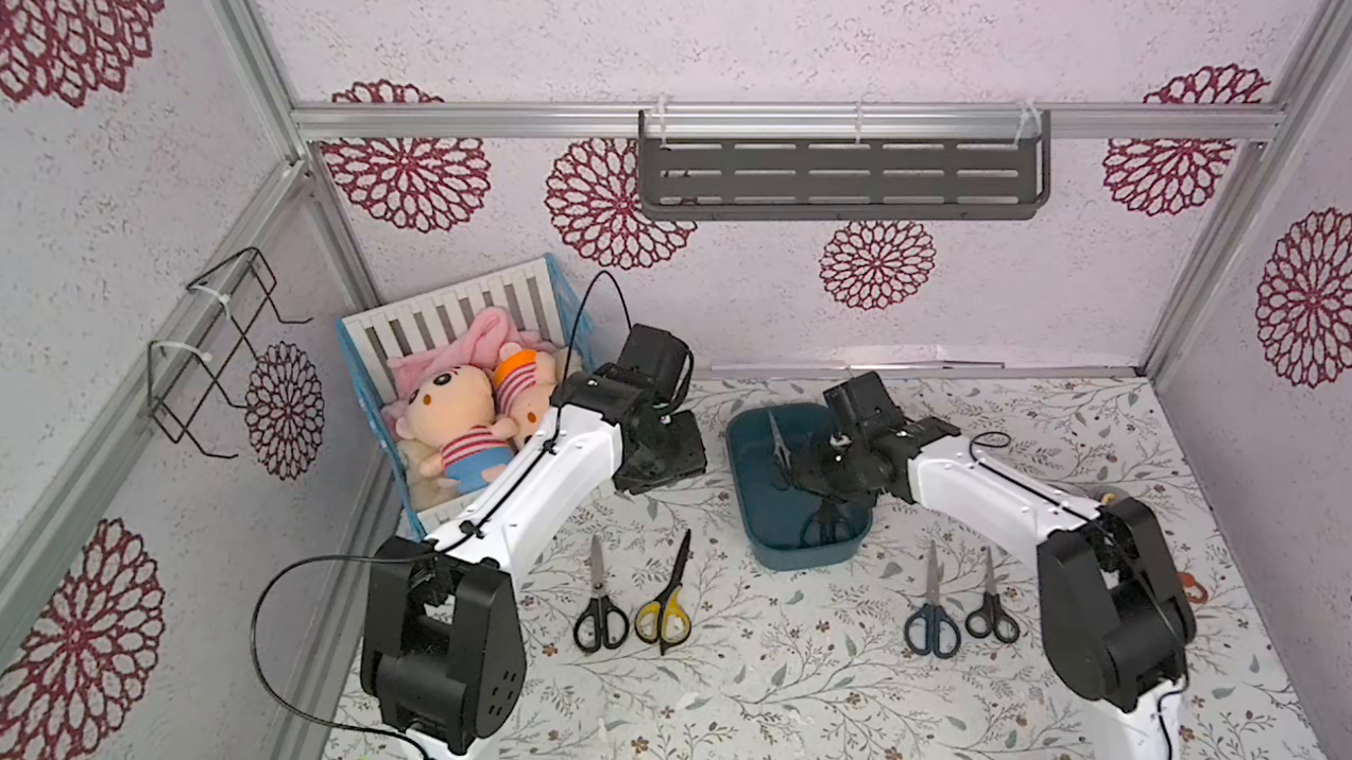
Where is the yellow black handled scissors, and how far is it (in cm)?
(665, 620), 96.7 cm
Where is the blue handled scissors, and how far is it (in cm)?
(929, 629), 96.2 cm
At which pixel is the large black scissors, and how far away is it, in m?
(602, 623), 0.968 m
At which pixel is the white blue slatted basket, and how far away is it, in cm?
(452, 379), 99.5 cm
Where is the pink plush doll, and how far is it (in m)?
(442, 399), 0.985 m
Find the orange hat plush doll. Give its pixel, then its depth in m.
(525, 380), 1.042 m
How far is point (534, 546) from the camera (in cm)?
56.5
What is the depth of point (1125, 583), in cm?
62.7
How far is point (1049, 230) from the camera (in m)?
1.123
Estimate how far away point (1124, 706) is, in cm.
57.8
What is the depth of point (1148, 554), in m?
0.575
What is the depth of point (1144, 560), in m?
0.574
